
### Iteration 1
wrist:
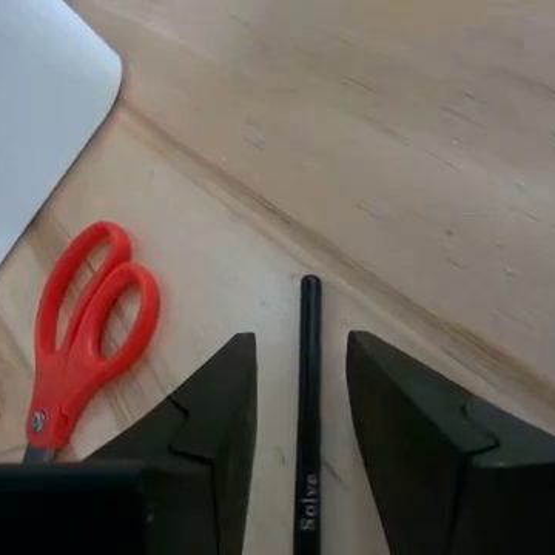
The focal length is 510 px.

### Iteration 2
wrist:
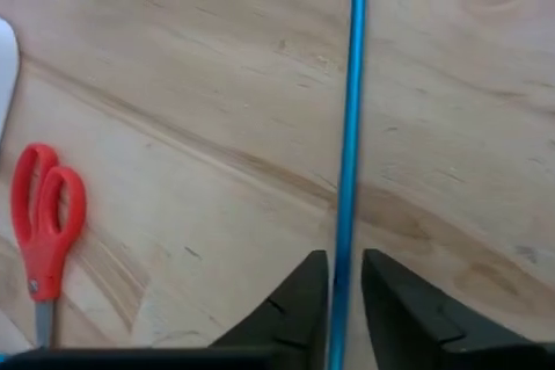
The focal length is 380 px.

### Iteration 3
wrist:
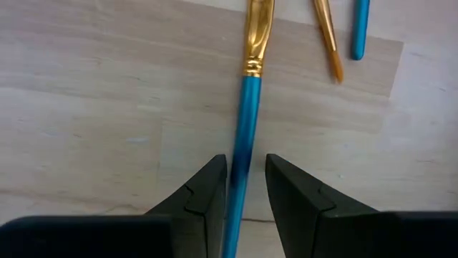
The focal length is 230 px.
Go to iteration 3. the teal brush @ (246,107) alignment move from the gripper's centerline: Left by 0 centimetres, up by 3 centimetres.

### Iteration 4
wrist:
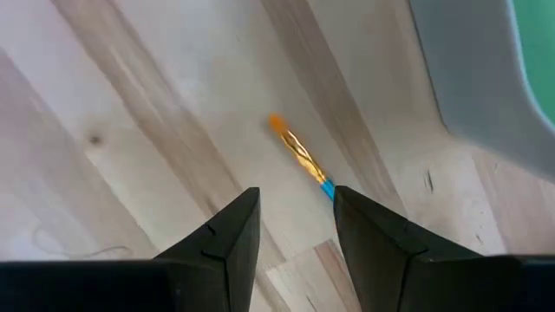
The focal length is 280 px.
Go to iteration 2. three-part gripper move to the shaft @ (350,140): Left by 0 centimetres, up by 3 centimetres, forward by 2 centimetres.
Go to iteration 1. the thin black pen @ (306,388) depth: 12 centimetres.
